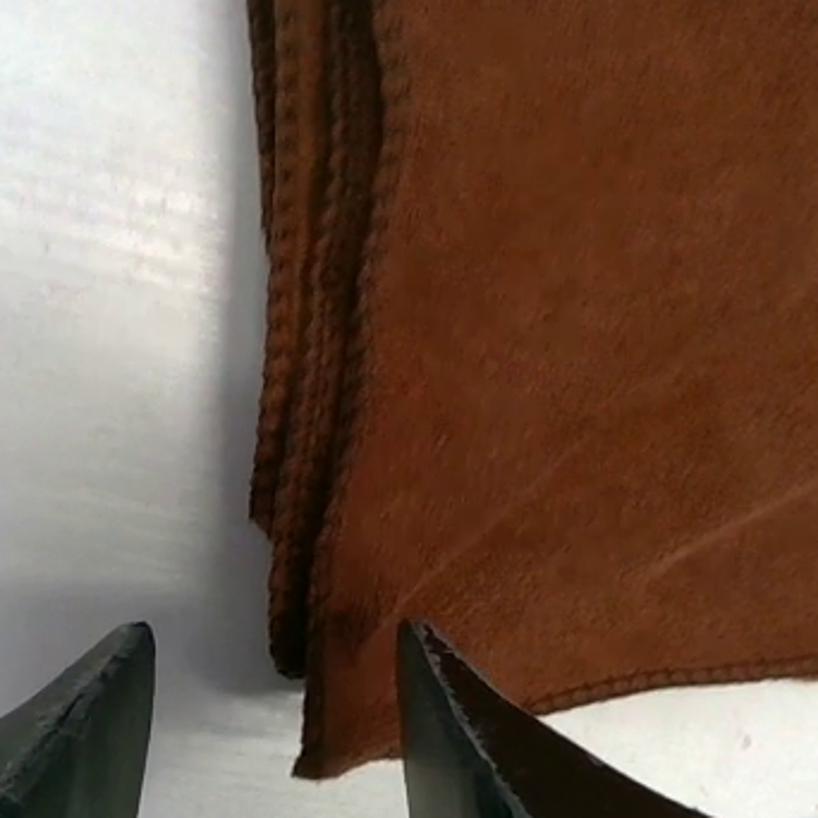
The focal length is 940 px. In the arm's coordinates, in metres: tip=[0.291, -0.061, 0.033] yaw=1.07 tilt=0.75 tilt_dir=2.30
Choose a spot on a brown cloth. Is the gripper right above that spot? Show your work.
Brown cloth: at (673, 214)
Where the gripper would land: (240, 596)
Gap right in the image: about 0.092 m
Gap up in the image: about 0.074 m
Image right, in the arm's axes = (cos(yaw), sin(yaw)) = (cos(1.07), sin(1.07)) = (0.480, 0.877)
Image up, in the arm's axes = (-sin(yaw), cos(yaw)) = (-0.877, 0.480)
Move = gap right * image right + gap up * image up = 0.092 * (0.480, 0.877) + 0.074 * (-0.877, 0.480) = (-0.021, 0.116) m
Goal = tip + move = (0.291, -0.061) + (-0.021, 0.116) = (0.270, 0.055) m
Distance to move = sqrt((-0.021)^2 + 0.116^2) = 0.118 m
Lined up (within 0.02 m)? 0.118 >= 0.02, so no
